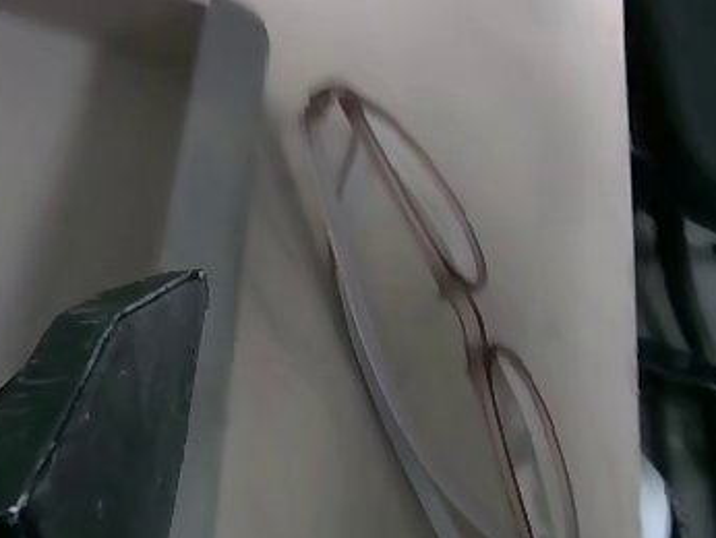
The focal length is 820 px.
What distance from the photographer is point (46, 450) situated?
0.213 ft

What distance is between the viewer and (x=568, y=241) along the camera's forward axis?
25.0 cm

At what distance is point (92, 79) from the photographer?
0.608ft

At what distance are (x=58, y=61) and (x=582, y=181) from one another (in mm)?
166

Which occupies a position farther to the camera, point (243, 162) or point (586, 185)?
point (586, 185)

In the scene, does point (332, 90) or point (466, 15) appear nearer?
point (332, 90)

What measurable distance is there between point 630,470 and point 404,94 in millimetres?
122

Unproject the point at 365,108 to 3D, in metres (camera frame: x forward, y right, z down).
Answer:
(0.222, 0.002, -0.044)

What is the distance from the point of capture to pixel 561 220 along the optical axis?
252mm

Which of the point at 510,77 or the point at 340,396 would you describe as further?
the point at 510,77

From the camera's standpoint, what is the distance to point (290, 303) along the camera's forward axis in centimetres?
18.6

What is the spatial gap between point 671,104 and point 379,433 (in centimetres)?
69.4

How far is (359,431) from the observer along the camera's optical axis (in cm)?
18.2

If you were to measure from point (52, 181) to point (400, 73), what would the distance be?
0.351ft

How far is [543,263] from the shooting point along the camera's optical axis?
23.7 cm

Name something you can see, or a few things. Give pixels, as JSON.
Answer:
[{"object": "glasses", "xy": [454, 342]}]

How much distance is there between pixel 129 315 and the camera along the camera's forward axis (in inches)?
3.19

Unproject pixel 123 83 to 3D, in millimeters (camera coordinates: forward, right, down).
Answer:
(188, -54, -43)
